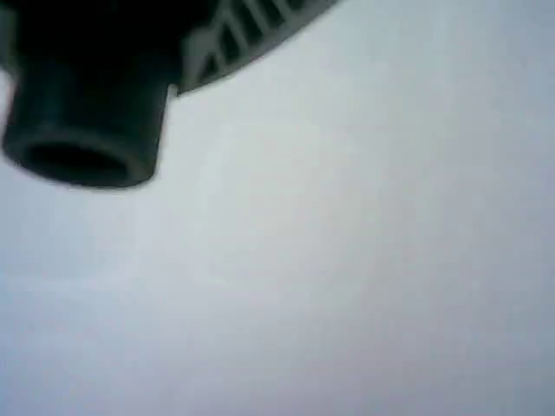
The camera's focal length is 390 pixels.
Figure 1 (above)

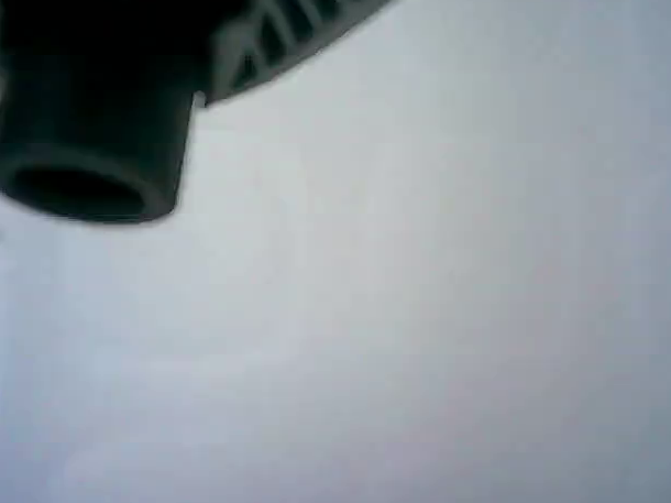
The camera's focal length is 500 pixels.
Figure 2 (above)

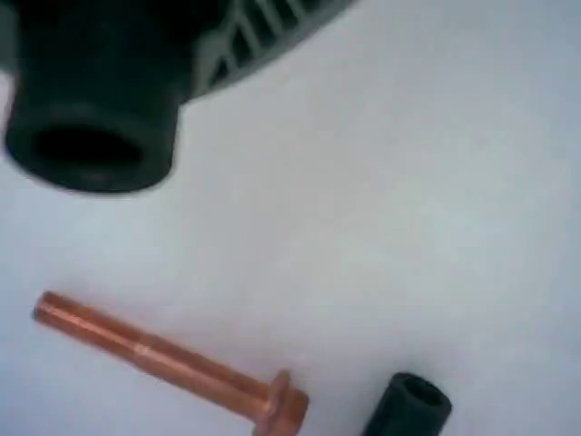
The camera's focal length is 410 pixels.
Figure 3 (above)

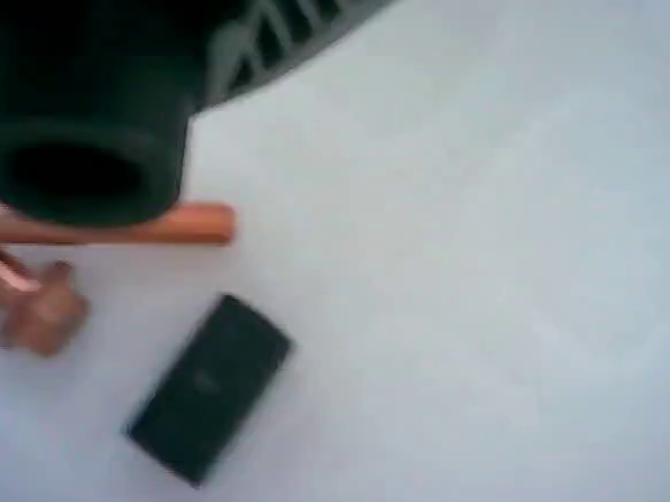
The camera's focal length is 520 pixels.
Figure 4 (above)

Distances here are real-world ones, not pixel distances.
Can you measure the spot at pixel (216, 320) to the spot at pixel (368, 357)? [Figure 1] approximately 0.108 m
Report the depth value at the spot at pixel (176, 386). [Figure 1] approximately 0.280 m
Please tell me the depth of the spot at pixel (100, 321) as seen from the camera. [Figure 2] approximately 0.274 m
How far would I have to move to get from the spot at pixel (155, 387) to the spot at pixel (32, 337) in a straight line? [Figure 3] approximately 0.070 m
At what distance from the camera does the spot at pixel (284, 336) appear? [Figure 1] approximately 0.275 m
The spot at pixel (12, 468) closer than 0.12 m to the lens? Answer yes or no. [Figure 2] no
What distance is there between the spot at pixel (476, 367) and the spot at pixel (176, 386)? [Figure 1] approximately 0.209 m
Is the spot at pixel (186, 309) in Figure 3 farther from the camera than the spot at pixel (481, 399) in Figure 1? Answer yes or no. no
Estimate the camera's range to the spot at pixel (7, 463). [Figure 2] approximately 0.281 m
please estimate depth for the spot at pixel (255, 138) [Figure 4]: approximately 0.257 m
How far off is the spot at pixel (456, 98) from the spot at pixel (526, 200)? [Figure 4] approximately 0.063 m
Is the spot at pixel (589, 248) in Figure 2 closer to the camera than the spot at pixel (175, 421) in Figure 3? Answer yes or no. no
